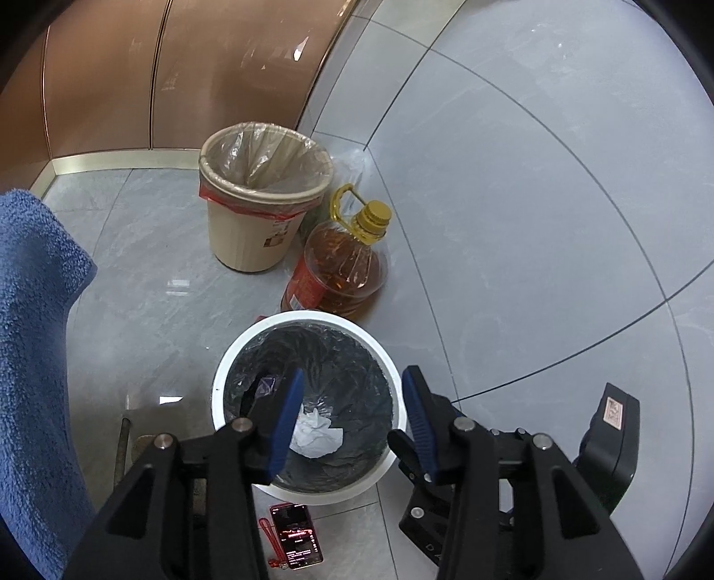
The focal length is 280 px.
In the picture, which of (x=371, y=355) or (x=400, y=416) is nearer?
(x=400, y=416)

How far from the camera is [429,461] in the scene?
0.071 meters

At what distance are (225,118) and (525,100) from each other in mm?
730

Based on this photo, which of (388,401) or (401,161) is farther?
(401,161)

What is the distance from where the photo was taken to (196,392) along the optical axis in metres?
0.463

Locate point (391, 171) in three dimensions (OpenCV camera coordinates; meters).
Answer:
(0.076, -0.264, 0.513)

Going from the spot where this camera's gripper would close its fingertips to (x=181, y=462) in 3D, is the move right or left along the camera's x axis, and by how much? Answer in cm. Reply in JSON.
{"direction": "left", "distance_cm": 5.2}

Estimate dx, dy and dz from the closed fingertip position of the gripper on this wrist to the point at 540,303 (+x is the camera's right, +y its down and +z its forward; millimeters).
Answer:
(203, -32, 118)

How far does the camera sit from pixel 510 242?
0.284 meters

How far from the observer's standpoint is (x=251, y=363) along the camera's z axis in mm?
334

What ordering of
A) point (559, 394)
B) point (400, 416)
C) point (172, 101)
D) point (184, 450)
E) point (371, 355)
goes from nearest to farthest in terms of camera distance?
point (184, 450), point (559, 394), point (400, 416), point (371, 355), point (172, 101)

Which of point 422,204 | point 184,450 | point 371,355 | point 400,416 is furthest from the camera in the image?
point 422,204

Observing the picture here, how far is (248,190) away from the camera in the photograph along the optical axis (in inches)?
15.65

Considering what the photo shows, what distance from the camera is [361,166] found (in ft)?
1.927

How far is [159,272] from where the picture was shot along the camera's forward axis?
1.753ft

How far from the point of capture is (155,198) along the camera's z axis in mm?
609

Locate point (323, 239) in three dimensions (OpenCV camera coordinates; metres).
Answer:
(-0.054, -0.107, 0.471)

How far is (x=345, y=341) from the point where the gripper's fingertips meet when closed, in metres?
0.254

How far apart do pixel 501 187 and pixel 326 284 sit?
12.05 inches

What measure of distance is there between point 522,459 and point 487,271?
11.54 inches

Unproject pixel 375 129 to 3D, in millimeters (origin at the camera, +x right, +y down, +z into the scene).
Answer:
(51, -409, 563)

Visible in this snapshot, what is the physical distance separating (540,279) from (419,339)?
0.225 metres

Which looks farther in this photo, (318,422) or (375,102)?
(375,102)

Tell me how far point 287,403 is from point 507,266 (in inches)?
11.68

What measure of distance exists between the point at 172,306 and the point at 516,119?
0.715m

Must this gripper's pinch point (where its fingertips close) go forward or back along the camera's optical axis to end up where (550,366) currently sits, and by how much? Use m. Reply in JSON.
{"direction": "forward", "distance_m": 0.102}

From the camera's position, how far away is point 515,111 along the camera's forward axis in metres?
0.247
